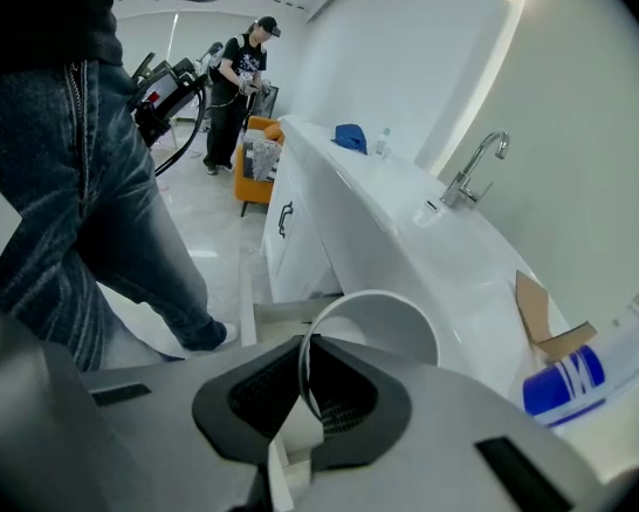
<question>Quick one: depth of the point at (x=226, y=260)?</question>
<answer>From the viewpoint of this photo, the point at (x=226, y=260) is 100 cm away.</answer>
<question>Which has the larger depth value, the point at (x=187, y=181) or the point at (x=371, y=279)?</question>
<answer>Comparing the point at (x=187, y=181) with the point at (x=371, y=279), the object at greater depth is the point at (x=187, y=181).</answer>
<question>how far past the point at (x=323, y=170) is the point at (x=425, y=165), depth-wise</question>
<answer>Relative to the point at (x=323, y=170), the point at (x=425, y=165) is further back by 39 cm.</answer>
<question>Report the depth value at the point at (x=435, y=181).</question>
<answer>The z-distance from the camera to the point at (x=435, y=181) is 55 cm.</answer>
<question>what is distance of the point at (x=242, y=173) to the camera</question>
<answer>Along the camera's viewing axis, the point at (x=242, y=173) is 103 cm out.</answer>
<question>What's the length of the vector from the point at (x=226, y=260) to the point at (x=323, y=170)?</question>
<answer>The real-world distance between the point at (x=226, y=260) and the point at (x=323, y=170) is approximately 94 cm.</answer>
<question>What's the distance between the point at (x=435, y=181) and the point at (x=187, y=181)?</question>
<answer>A string stretched from the point at (x=435, y=181) to the point at (x=187, y=181) would measure 191 cm.</answer>
